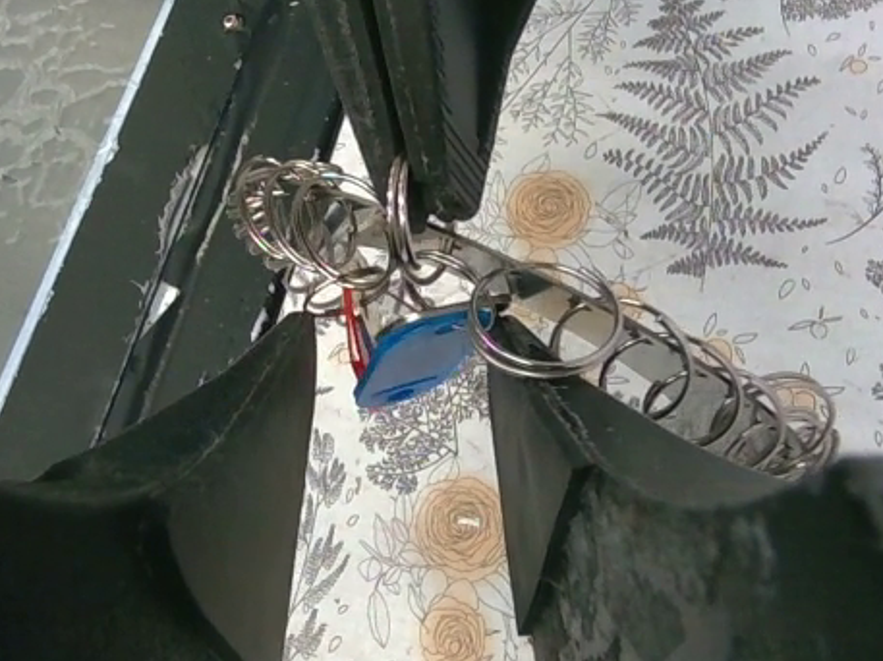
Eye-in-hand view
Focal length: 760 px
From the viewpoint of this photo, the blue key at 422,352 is 5.5 inches away.
